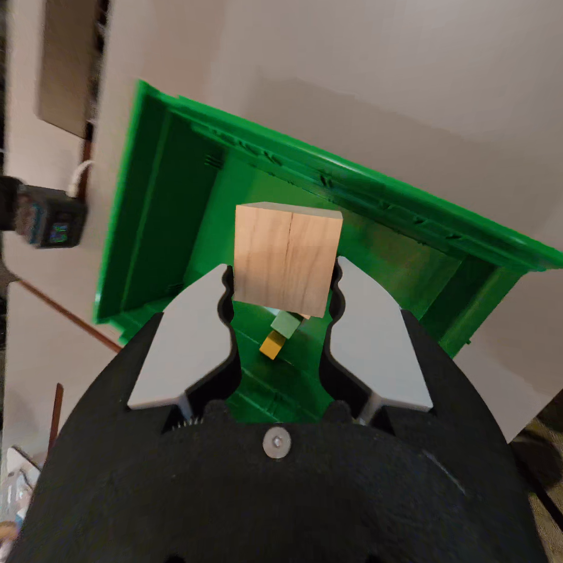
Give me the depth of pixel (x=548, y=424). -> 0.816 m
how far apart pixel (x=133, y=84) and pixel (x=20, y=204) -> 0.210 m
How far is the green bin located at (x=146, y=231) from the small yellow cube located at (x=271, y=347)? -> 0.172 m
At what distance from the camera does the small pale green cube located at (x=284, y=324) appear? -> 0.247 m
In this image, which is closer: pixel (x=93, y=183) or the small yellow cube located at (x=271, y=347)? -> the small yellow cube located at (x=271, y=347)
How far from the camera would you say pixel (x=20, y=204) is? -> 0.303 m
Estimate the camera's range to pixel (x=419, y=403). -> 0.060 m
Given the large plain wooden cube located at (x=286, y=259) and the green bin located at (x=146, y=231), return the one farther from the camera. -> the green bin
